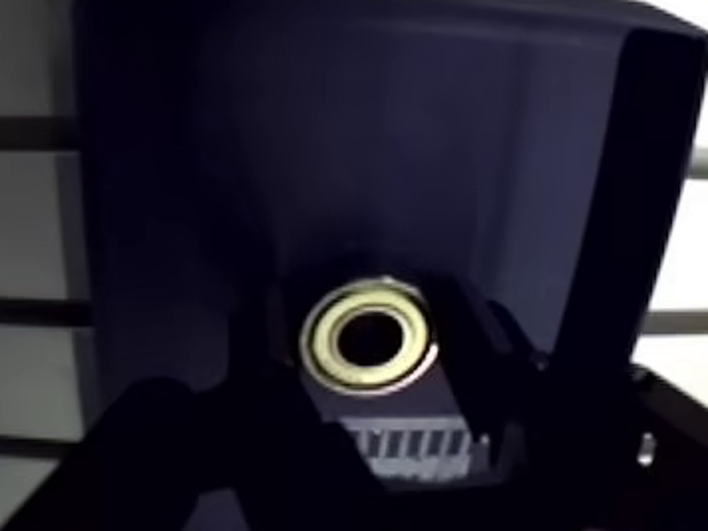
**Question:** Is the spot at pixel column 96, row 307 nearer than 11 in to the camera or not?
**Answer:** yes

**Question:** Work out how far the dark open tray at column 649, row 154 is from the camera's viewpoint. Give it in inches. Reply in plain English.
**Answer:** The dark open tray at column 649, row 154 has a depth from the camera of 6.5 in.

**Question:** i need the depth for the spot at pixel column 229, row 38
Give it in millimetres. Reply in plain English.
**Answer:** Relative to the camera, the spot at pixel column 229, row 38 sits at a depth of 154 mm.

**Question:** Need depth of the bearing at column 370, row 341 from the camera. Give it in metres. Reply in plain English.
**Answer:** From the lens, the bearing at column 370, row 341 is about 0.186 m away.

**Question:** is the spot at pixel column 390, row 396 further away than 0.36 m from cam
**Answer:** no

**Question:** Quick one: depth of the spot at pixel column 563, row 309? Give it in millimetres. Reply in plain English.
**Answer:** Seen from the camera, the spot at pixel column 563, row 309 lies at a depth of 198 mm.

